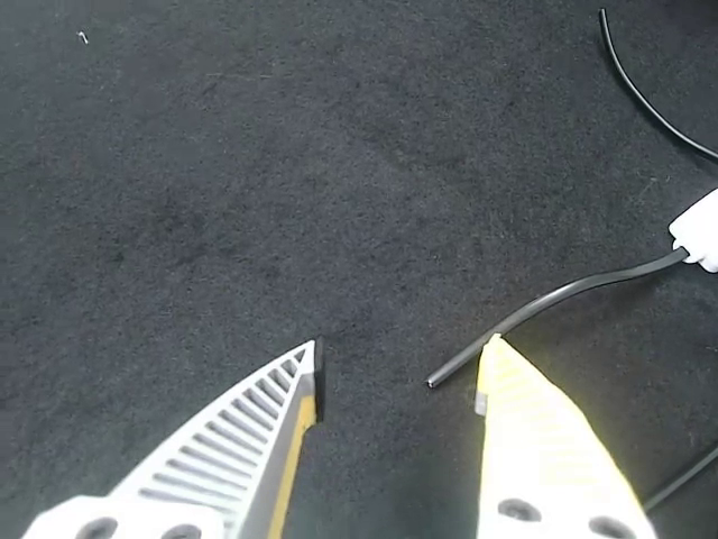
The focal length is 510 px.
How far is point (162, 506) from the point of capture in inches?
2.99

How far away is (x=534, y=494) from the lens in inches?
2.92

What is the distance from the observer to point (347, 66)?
0.268m

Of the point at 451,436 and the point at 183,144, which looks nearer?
the point at 451,436

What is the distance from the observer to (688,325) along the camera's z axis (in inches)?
8.31

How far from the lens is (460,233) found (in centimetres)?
22.6

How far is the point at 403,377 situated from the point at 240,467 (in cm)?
11.6

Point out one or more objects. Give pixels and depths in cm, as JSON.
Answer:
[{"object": "white plug", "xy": [702, 230], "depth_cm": 21.4}]

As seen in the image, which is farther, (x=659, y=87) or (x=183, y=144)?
(x=659, y=87)

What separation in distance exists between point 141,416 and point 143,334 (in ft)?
0.103

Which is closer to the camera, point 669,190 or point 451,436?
point 451,436

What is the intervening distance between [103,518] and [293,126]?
20.4cm

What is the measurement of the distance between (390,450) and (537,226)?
0.118 meters

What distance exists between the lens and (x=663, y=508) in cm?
18.0

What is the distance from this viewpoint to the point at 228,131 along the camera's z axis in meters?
0.246

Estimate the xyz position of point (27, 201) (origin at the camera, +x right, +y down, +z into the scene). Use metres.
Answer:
(-0.139, -0.027, 0.224)

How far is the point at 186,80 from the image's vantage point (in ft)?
0.850

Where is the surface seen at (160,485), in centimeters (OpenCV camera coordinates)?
(-3.0, 3.6, 8.4)
